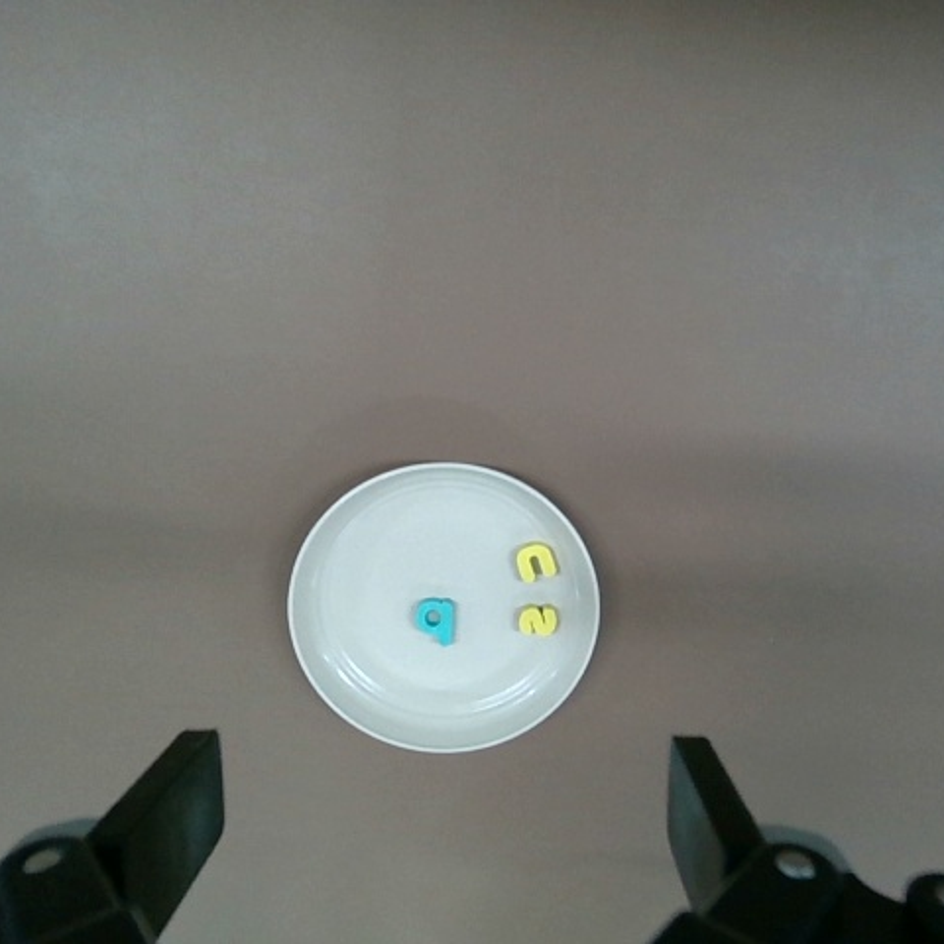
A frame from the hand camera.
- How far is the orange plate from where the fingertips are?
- I don't see an orange plate.
